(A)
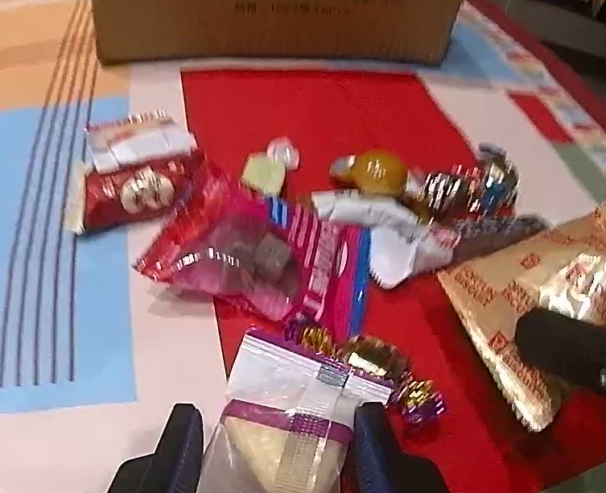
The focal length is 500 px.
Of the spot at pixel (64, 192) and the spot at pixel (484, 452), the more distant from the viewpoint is the spot at pixel (64, 192).
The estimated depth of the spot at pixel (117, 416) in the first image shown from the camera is fourteen centimetres.
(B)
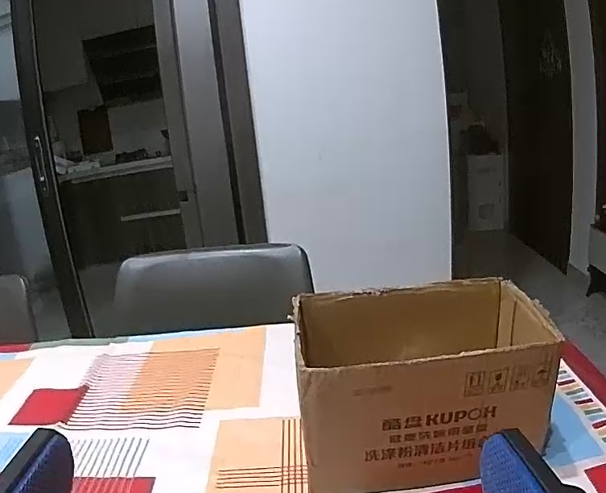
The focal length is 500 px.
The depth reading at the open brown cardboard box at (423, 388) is thirty-nine centimetres.
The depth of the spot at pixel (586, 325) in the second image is two hundred fourteen centimetres.
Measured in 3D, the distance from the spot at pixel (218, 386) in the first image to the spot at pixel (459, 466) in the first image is nine centimetres.
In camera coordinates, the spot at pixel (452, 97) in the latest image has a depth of three hundred eighty-two centimetres.
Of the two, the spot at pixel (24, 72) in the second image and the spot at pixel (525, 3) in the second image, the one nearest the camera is the spot at pixel (24, 72) in the second image.
